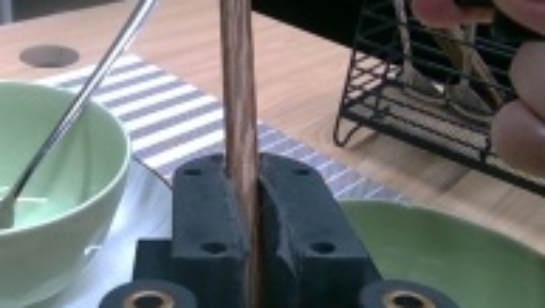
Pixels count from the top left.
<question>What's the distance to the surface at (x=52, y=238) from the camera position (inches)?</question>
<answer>Approx. 8 in</answer>
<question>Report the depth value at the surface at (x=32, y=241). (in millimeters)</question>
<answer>Approx. 202 mm</answer>
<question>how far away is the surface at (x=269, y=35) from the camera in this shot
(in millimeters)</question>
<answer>Approx. 614 mm</answer>
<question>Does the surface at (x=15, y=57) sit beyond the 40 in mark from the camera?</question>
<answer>No</answer>
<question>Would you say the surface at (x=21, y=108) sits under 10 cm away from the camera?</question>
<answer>No</answer>
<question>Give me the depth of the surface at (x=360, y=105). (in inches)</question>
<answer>Approx. 19 in</answer>
